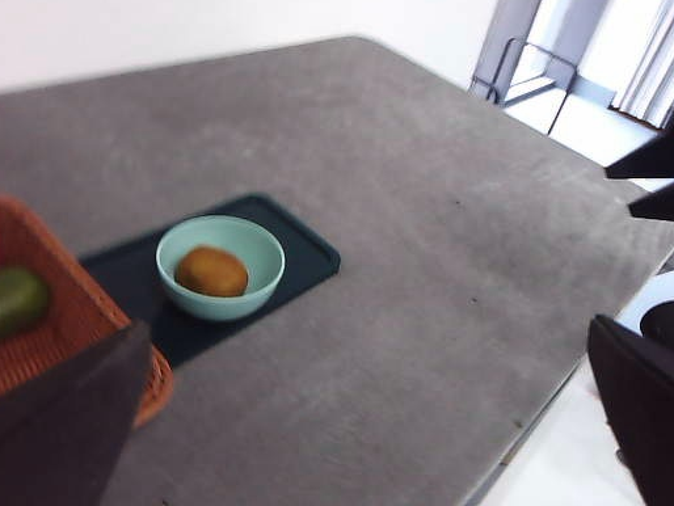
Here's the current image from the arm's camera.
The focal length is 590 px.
The camera is separated from the bowl by 62.9 cm.
The span of the bowl from edge to edge is 12.0 cm.
The bowl at (237, 236) and the wicker basket at (83, 316) are 17.4 cm apart.
